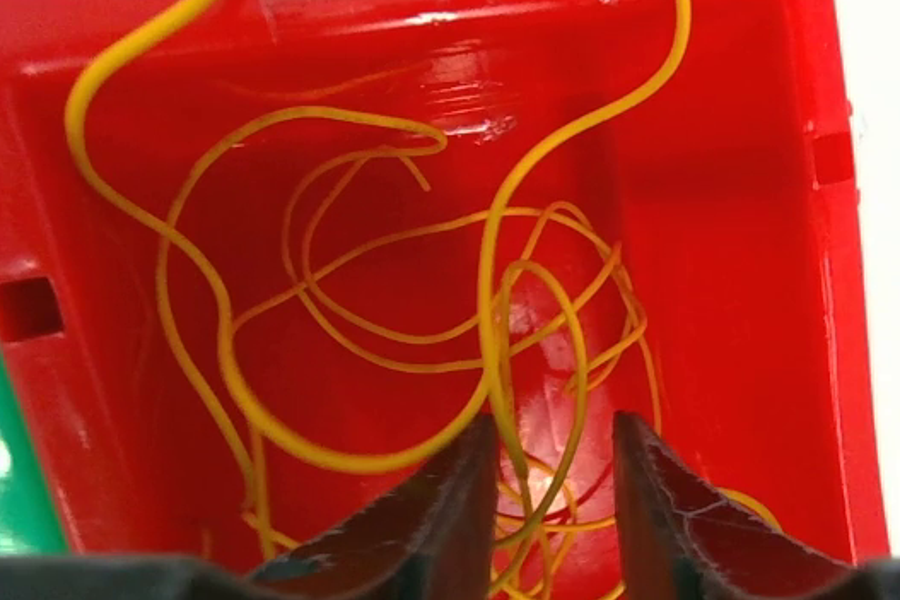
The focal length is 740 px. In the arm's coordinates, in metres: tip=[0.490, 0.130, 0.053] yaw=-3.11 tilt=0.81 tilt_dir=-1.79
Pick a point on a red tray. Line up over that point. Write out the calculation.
Red tray: at (711, 182)
Spot straight below the gripper: (517, 395)
Gap right in the image ≈ 0.028 m
Gap up in the image ≈ 0.048 m
Image right, in the arm's axes = (cos(yaw), sin(yaw)) = (cos(-3.11), sin(-3.11)) = (-1.000, -0.032)
Image up, in the arm's axes = (-sin(yaw), cos(yaw)) = (0.032, -1.000)
Move = gap right * image right + gap up * image up = 0.028 * (-1.000, -0.032) + 0.048 * (0.032, -1.000) = (-0.026, -0.049) m
Goal = tip + move = (0.490, 0.130) + (-0.026, -0.049) = (0.464, 0.081) m
Length of the move = sqrt((-0.026)^2 + (-0.049)^2) = 0.055 m
Lined up before moving (within 0.02 m)? 0.055 >= 0.02, so no
